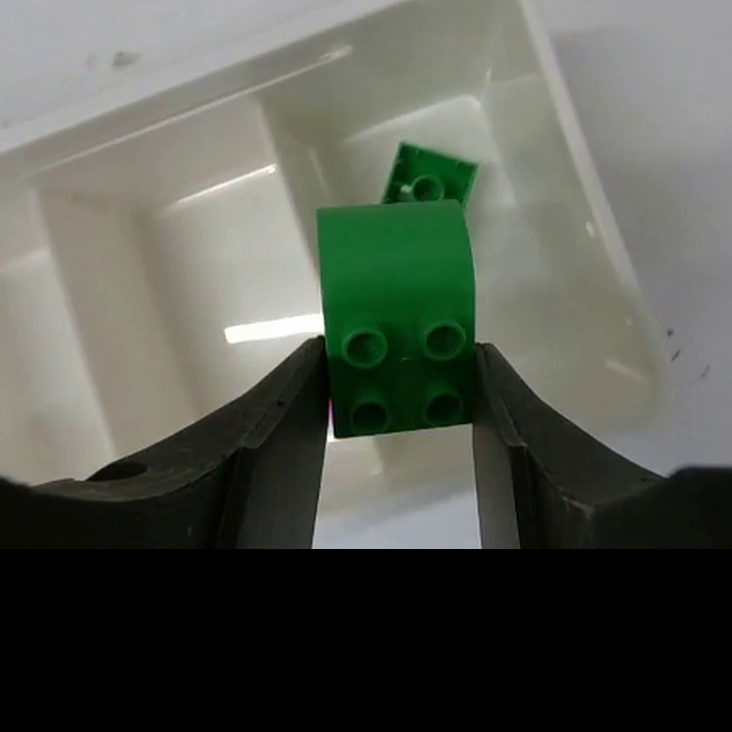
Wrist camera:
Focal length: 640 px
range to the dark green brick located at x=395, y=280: 128 millimeters.
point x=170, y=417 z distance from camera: 264 millimeters.
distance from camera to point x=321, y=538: 274 millimeters.
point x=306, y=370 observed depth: 123 millimeters.
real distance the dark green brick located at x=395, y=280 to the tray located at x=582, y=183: 74 millimeters.
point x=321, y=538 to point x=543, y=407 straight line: 203 millimeters.
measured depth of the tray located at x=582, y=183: 171 millimeters.
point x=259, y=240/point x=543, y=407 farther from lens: Point x=259, y=240.
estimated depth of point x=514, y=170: 257 millimeters.
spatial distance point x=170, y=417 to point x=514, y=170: 171 millimeters.
